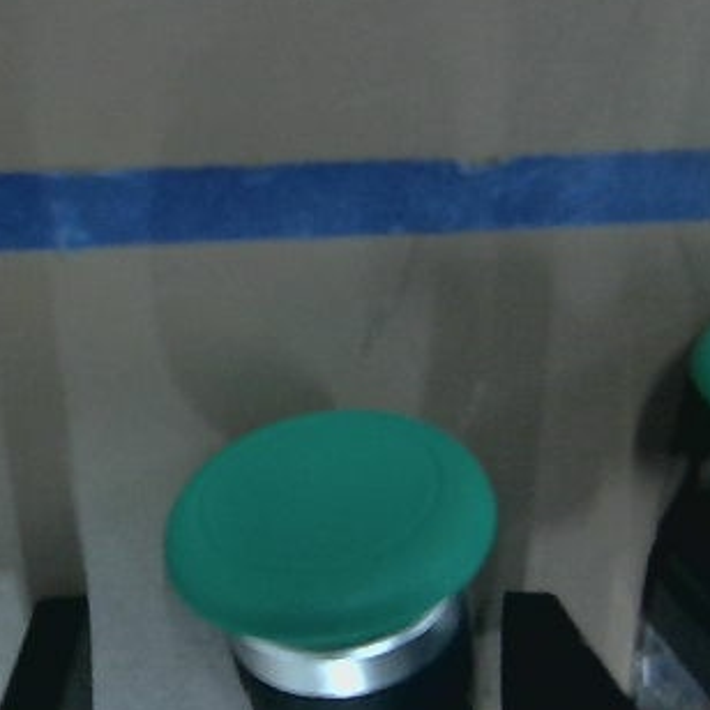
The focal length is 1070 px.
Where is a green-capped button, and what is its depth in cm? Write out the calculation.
Position in the image: (328, 526)
Edges: (169, 530), (492, 530)
Apparent size = 492 - 169 = 323 px
Physical size ~ 3.7 cm
Depth = focal length * physical size / apparent size = 1070 * 3.7 / 323 = 12.3 cm
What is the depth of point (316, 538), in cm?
12.0
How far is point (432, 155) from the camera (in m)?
0.134
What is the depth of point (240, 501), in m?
0.127
